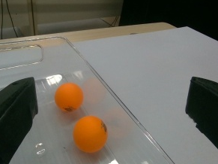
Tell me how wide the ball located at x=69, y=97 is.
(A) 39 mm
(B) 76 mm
A
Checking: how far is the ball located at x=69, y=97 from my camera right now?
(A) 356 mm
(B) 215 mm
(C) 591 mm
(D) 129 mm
B
